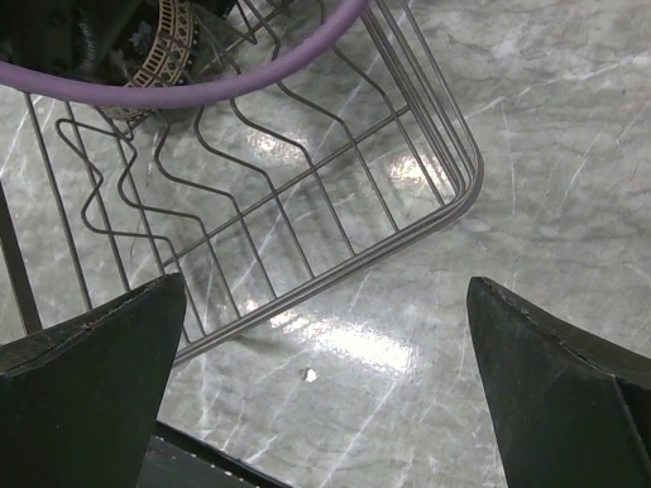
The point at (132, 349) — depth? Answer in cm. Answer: Depth: 11.6 cm.
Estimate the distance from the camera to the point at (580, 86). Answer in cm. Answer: Maybe 26.5 cm.
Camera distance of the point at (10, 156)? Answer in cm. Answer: 47.1 cm, roughly.
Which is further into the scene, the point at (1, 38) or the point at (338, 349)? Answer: The point at (338, 349) is farther.
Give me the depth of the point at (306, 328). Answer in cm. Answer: 33.1 cm or so.
